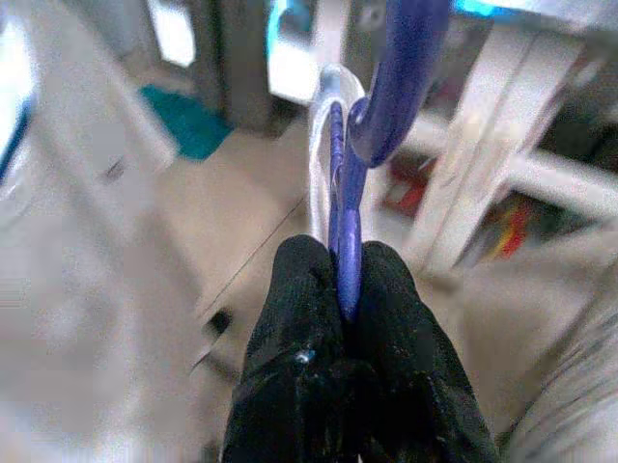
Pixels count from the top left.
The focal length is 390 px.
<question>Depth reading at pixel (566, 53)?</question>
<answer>Around 529 millimetres.</answer>
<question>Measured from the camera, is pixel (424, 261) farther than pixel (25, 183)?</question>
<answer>Yes.</answer>
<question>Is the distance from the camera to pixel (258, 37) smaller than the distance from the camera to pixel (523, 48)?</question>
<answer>No.</answer>
